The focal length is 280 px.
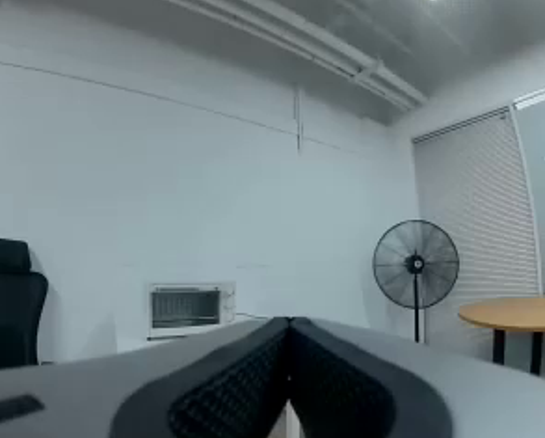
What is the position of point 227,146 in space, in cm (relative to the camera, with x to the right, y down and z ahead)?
(-32.4, -51.4, 195.8)

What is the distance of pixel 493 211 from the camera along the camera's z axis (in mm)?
2038

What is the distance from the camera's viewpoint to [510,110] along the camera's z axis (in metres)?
1.863

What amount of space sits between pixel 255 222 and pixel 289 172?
0.515 metres

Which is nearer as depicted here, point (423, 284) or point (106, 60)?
point (106, 60)

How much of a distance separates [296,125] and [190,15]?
4.207 ft

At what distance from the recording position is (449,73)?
2.354m

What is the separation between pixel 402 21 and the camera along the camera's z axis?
2.414m

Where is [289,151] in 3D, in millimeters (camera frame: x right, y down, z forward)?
(133, -546, 2243)

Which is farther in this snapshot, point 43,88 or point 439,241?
point 439,241

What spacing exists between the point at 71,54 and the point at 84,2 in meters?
0.474

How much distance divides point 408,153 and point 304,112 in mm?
1288

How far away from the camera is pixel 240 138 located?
6.626 ft

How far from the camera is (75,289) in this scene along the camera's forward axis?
1.394 meters

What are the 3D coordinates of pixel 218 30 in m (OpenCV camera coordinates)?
(-0.474, -1.541, 2.019)

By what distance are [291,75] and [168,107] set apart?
3.957ft

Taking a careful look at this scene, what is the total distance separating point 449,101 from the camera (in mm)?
2379

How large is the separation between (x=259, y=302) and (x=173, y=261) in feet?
2.153

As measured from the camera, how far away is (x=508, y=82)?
1.851 metres

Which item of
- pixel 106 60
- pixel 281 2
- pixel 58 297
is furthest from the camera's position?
pixel 281 2

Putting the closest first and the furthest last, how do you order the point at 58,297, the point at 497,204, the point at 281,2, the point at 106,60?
the point at 58,297 → the point at 106,60 → the point at 497,204 → the point at 281,2

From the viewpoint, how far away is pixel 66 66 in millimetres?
1415

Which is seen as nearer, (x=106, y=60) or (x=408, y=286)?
(x=106, y=60)
